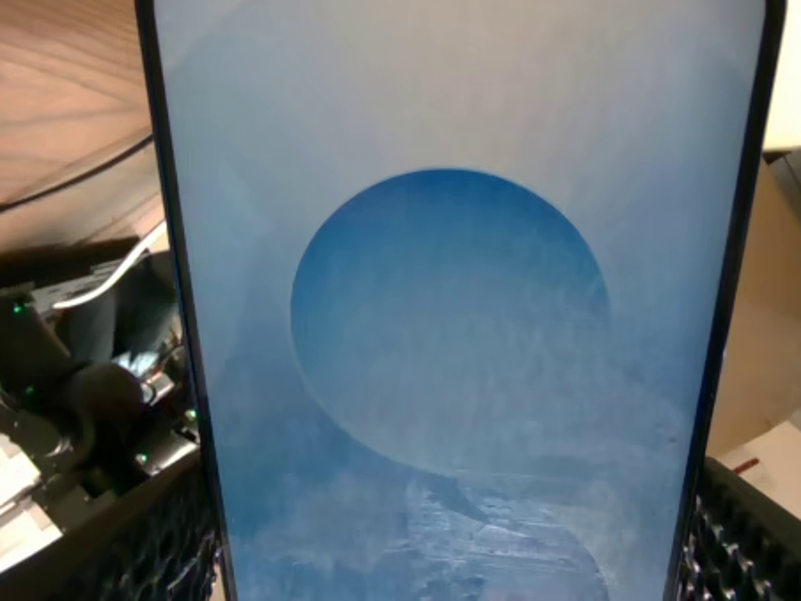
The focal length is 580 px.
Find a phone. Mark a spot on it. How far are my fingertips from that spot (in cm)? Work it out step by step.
Where the fingertips would meet: at (450, 486), depth ≈ 9.5 cm
Phone: at (461, 132), depth ≈ 7.1 cm
Forward = object depth − fingertip depth = 7.1 − 9.5 = -2.4 cm
Right of the fingertips ≈ 0.2 cm
Down from the fingertips ≈ -5.2 cm
Straight-line distance = √(forward² + right² + down²) = √((-2.4)² + 0.2² + (-5.2)²) = 5.7 cm
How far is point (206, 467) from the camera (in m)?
0.088
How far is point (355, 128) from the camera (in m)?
0.072
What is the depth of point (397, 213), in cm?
7.5
